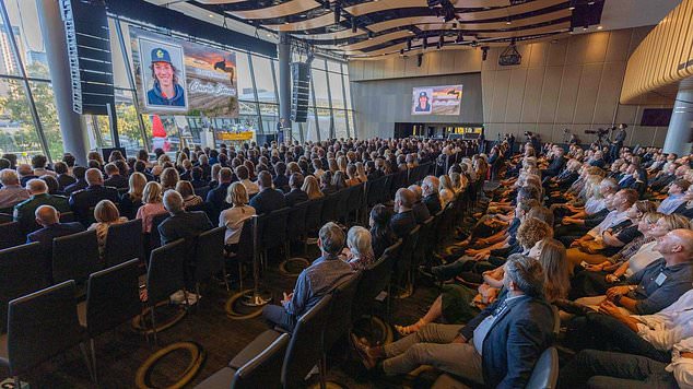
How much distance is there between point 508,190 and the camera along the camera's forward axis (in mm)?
6547

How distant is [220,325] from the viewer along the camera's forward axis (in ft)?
9.22

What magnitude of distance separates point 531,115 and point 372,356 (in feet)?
55.3

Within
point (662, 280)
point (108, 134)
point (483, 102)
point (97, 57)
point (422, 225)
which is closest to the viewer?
point (662, 280)

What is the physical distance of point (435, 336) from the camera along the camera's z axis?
2195 mm

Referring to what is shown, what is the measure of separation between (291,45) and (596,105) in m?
14.1

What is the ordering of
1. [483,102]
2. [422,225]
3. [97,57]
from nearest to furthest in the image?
[422,225], [97,57], [483,102]

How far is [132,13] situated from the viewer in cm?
808

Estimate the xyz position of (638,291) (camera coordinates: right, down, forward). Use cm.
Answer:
(235, 78, 243)

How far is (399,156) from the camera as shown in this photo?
327 inches

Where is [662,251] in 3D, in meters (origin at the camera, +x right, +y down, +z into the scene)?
(2.33, 0.42, 2.22)

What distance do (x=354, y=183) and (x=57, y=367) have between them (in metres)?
4.45

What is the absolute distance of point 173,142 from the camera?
10.8 meters

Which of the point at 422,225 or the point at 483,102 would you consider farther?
the point at 483,102

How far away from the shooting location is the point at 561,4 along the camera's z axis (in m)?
9.64

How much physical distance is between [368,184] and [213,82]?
8457mm

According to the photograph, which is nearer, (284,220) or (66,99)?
(284,220)

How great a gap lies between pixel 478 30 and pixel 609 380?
45.6 feet

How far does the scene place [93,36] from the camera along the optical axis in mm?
6602

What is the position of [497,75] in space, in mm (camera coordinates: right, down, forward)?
(7993, -6262, 15930)

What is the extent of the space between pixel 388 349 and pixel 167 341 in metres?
1.87

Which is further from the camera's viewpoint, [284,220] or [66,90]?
[66,90]

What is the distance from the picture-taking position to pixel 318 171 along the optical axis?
597cm
